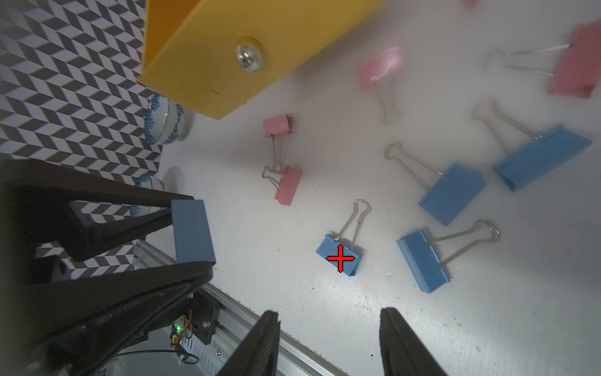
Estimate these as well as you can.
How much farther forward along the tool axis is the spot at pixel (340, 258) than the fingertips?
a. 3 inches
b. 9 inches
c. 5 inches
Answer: c. 5 inches
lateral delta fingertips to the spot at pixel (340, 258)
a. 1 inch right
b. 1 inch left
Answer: a. 1 inch right
